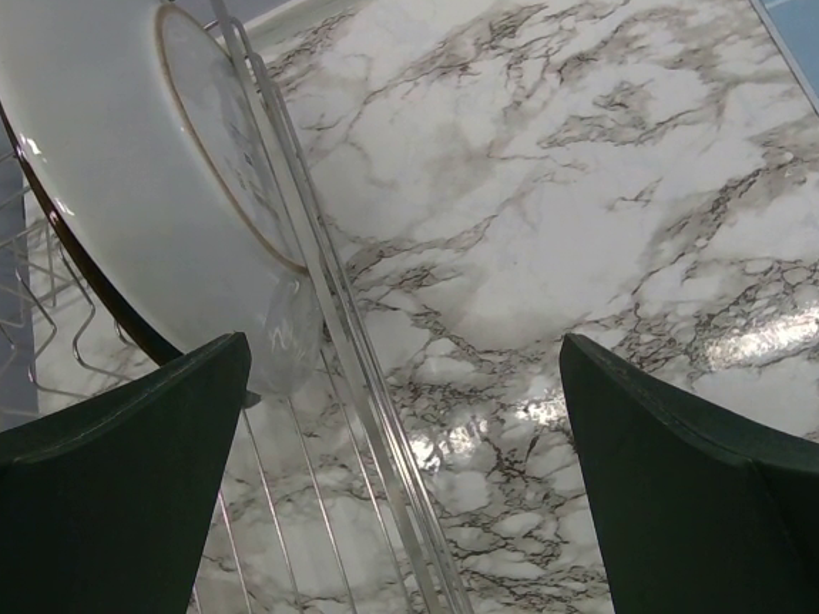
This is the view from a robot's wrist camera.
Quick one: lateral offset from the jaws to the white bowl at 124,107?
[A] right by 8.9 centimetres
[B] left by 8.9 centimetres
[B] left by 8.9 centimetres

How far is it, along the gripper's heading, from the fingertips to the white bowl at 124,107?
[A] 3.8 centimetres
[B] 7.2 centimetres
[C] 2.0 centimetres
[B] 7.2 centimetres

